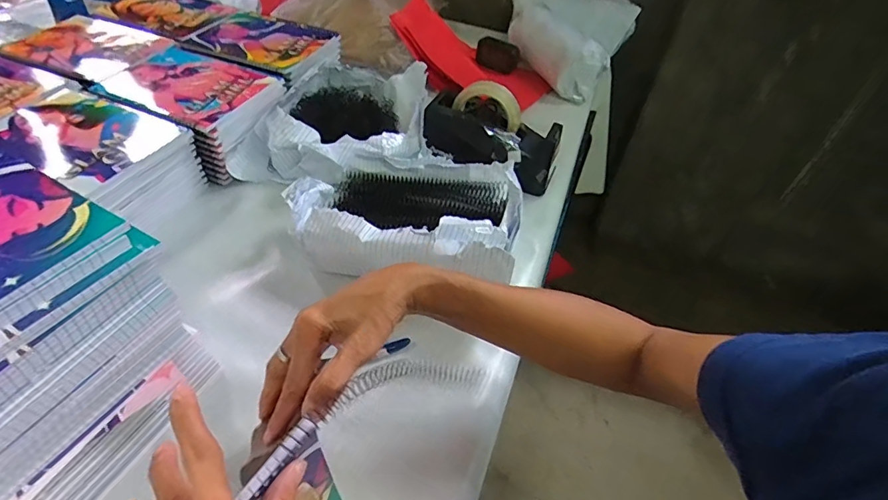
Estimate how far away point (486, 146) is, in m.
0.616
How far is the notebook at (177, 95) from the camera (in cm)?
63.9
